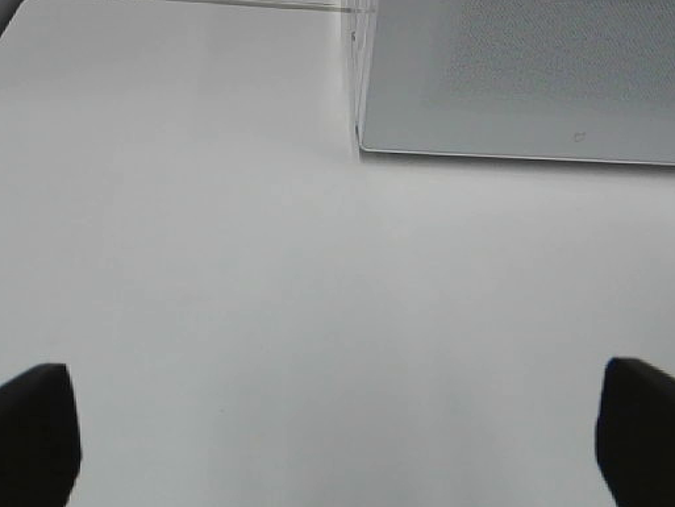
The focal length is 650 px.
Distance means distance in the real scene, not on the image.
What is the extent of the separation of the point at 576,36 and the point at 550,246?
0.489 ft

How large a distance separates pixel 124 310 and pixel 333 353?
0.14 metres

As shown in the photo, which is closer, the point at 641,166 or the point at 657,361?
the point at 657,361

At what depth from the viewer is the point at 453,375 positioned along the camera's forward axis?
41.2 cm

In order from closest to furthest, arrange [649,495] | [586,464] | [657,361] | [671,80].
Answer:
[649,495] < [586,464] < [657,361] < [671,80]

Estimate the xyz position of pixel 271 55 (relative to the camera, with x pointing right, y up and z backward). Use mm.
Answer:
(-64, 192, -629)

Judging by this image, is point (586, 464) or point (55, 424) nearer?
point (55, 424)

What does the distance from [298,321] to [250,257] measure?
66 millimetres

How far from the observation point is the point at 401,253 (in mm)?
474

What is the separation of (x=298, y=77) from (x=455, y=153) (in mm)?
178

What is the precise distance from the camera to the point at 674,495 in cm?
9.9

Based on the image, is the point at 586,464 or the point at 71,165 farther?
the point at 71,165

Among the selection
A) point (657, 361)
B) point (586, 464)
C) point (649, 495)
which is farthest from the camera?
point (657, 361)

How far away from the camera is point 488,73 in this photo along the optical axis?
46.7cm

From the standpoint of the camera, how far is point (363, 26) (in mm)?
482

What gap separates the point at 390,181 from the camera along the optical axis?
52.0 centimetres

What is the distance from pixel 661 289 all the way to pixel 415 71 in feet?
0.76

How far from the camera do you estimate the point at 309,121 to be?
0.57m

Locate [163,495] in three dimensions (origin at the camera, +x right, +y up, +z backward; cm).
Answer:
(-9.4, -13.2, -36.0)

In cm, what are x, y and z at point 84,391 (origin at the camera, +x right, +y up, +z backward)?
(-15.2, -8.3, -39.7)

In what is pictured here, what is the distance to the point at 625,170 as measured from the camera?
1.768 feet

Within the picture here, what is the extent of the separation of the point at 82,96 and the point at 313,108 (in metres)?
0.20

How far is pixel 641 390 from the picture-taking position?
10.7 centimetres
